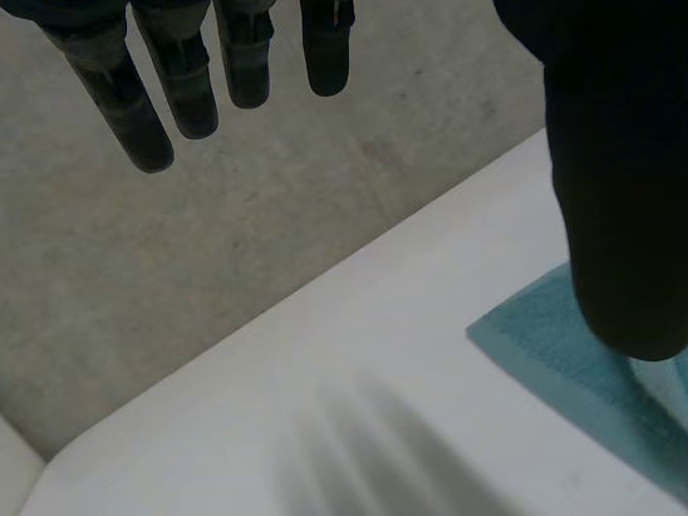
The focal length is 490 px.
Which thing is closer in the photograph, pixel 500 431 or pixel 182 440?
pixel 500 431

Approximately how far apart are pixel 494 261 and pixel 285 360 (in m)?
0.233

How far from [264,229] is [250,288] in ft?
0.272

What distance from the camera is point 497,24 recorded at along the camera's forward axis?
728mm

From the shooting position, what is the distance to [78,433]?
63.3 cm

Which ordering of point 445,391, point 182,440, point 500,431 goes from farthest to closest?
point 182,440 → point 445,391 → point 500,431

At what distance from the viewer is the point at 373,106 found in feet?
2.271

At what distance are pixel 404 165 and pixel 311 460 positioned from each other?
479 millimetres

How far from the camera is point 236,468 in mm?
378

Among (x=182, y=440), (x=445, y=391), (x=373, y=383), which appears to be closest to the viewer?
(x=445, y=391)

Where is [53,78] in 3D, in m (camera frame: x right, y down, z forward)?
(-0.339, -0.209, 0.579)

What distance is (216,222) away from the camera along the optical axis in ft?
2.140

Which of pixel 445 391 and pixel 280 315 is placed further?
pixel 280 315

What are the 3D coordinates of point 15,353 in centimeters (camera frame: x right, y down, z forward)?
(-40.9, 11.9, 60.4)

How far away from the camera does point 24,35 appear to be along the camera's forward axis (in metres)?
0.566

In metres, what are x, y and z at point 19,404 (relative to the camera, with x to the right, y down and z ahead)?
(-0.412, 0.187, 0.612)

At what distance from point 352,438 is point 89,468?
0.348m

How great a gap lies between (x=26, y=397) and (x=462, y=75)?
0.733m

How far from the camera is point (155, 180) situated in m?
0.624

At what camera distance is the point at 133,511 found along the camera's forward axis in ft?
1.306

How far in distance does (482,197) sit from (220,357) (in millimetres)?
394

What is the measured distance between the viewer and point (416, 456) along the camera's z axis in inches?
11.63

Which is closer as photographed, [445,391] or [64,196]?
[445,391]
